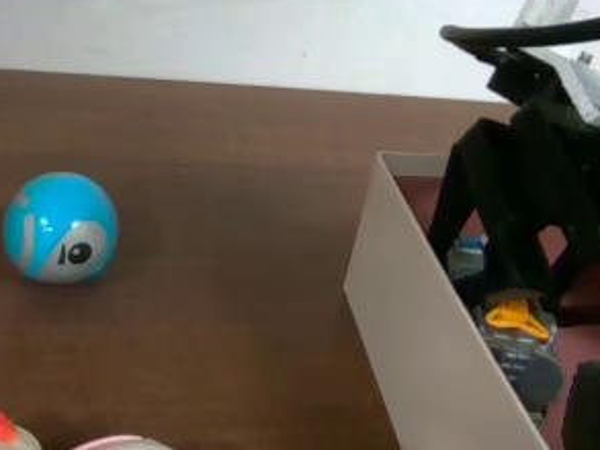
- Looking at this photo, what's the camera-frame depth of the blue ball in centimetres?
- About 33.2 cm
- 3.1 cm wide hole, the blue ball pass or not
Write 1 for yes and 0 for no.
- 0
